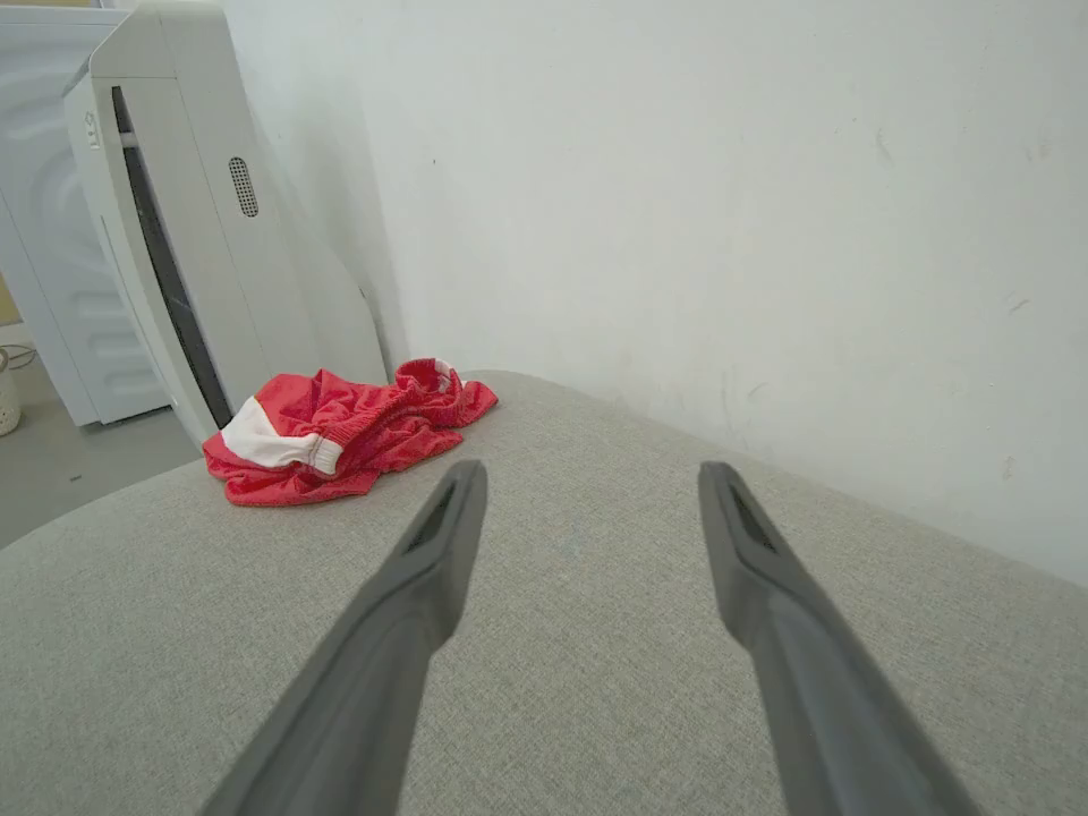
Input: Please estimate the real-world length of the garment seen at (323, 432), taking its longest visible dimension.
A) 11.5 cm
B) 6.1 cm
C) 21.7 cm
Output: C)
